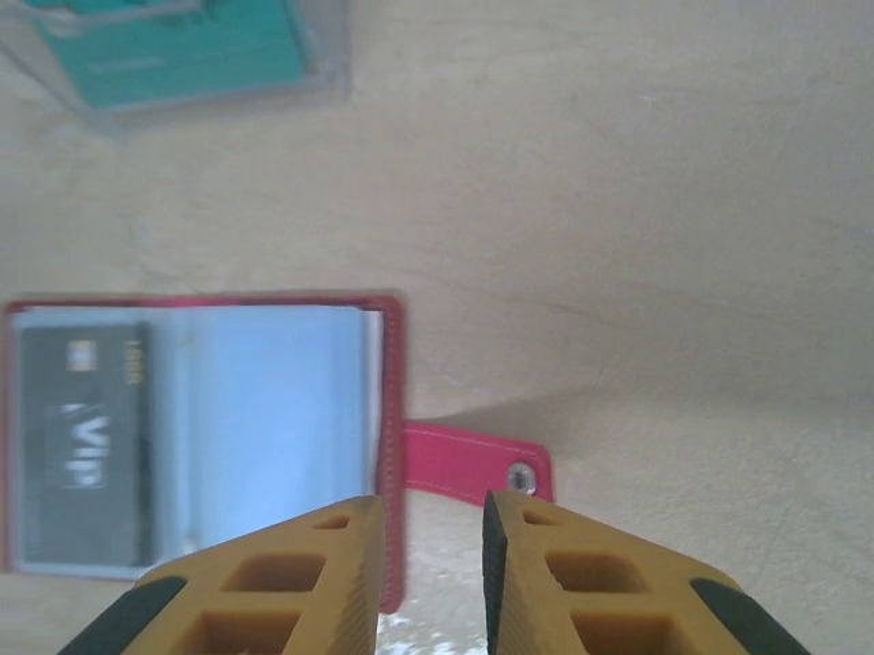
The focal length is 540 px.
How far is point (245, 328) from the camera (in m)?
0.186
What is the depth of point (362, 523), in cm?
7.8
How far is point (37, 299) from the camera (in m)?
0.211
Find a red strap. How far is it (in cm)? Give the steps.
Position in the image: (459, 464)
Edges: (406, 455), (552, 483)
Size in pixels = sqrt((552 - 406)^2 + (483 - 455)^2) = 149 px
Physical size: about 4.8 cm
Depth = focal length * physical size / size in pixels = 540 * 4.8 / 149 = 17.4 cm
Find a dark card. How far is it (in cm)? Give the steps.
Position in the image: (86, 512)
Edges: (83, 326), (88, 563)
Size in pixels = sqrt((88 - 83)^2 + (563 - 326)^2) = 237 px
Physical size: about 8.7 cm
Depth = focal length * physical size / size in pixels = 540 * 8.7 / 237 = 19.8 cm
